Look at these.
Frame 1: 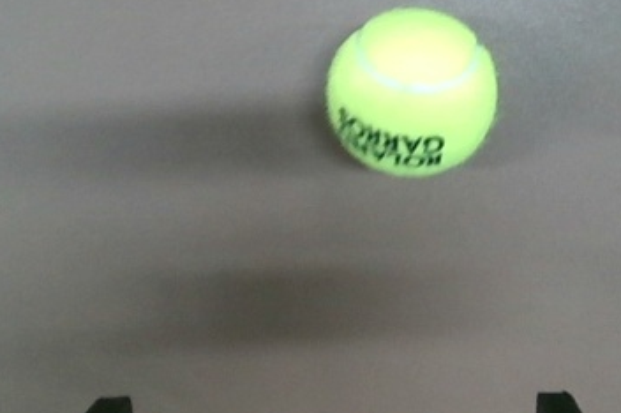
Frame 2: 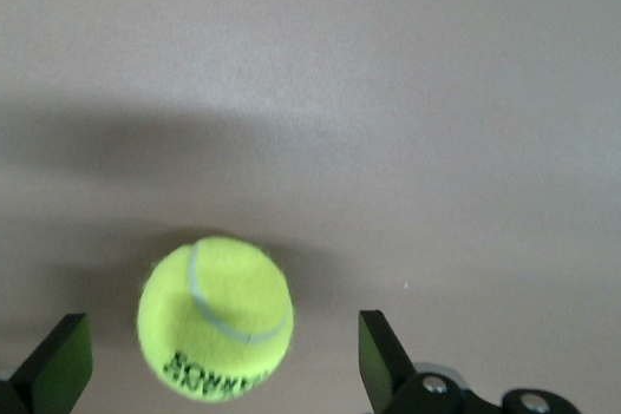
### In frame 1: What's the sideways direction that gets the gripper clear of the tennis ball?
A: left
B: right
A

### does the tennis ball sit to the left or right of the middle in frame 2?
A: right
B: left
B

